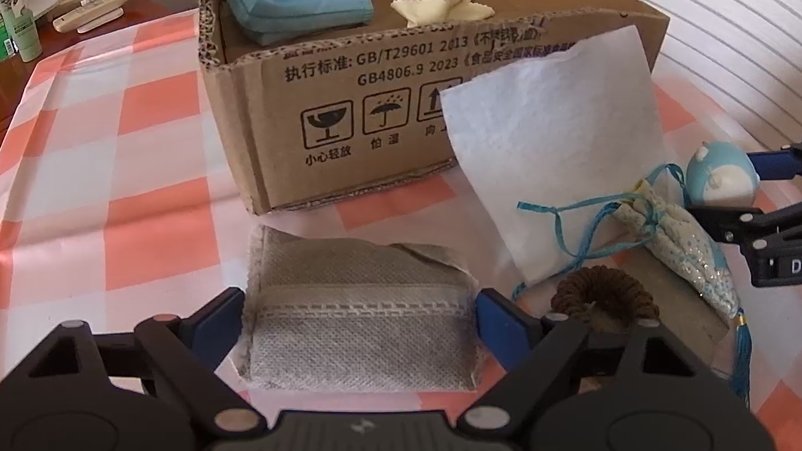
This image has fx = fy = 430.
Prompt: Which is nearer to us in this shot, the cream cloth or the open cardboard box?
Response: The open cardboard box

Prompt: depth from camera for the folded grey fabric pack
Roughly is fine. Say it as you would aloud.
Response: Thirteen centimetres

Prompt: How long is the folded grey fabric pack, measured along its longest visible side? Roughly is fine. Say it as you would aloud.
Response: Eight centimetres

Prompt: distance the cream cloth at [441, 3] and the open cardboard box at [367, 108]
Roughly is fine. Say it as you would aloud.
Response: Thirteen centimetres

